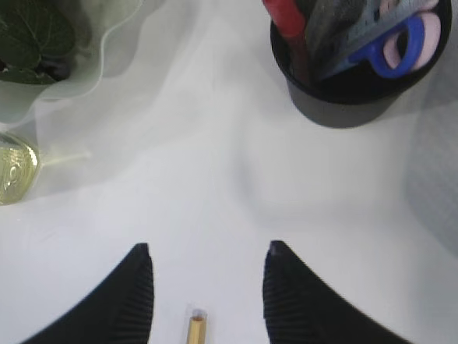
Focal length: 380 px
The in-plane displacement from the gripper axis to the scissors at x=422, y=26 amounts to 9.7 centimetres right and 6.1 centimetres up.
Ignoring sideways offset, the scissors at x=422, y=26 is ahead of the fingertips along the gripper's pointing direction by 7.9 centimetres.
